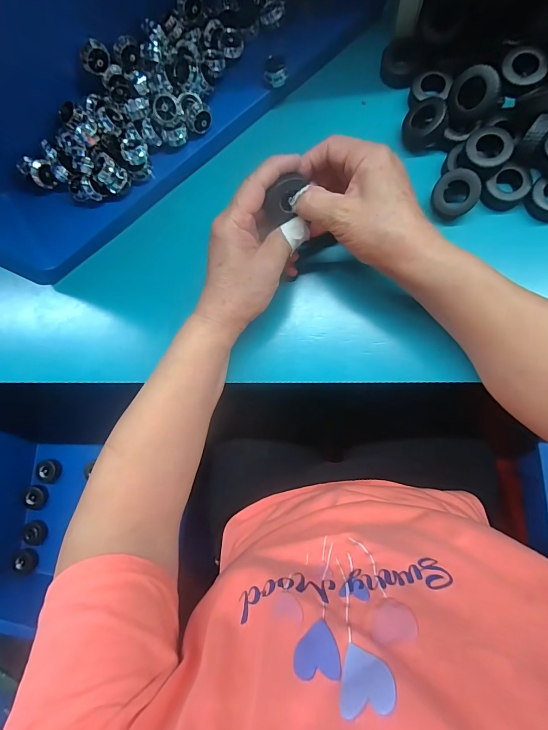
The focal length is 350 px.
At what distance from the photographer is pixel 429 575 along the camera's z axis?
23.8cm

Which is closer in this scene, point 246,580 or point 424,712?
point 424,712

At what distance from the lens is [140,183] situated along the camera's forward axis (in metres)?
0.345

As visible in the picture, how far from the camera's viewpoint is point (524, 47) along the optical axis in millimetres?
304

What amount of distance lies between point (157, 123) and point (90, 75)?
75mm

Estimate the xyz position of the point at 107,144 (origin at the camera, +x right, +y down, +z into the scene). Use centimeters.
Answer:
(-16.2, -21.5, 33.6)

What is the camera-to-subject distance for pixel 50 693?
19.1 cm

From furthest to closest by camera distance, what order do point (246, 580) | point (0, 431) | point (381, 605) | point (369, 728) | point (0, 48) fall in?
1. point (0, 431)
2. point (0, 48)
3. point (246, 580)
4. point (381, 605)
5. point (369, 728)

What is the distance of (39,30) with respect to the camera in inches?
12.72

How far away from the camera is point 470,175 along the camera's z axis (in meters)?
0.293

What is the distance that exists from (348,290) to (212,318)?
0.434 ft

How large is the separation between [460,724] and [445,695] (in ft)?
0.040

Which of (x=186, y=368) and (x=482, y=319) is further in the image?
(x=186, y=368)

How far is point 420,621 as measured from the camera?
0.208 meters

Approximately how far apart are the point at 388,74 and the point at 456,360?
0.960ft

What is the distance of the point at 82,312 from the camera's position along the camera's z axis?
358 millimetres

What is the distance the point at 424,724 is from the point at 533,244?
0.359 meters

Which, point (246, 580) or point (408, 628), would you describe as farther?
point (246, 580)

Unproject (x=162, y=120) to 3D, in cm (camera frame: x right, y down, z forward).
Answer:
(-10.6, -23.3, 32.8)

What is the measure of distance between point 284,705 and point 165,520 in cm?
15.3

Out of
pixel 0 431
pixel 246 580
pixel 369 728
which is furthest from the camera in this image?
pixel 0 431

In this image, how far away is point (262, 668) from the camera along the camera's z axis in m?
0.196

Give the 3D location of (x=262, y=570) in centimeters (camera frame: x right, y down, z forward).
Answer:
(-0.9, 16.0, 26.9)
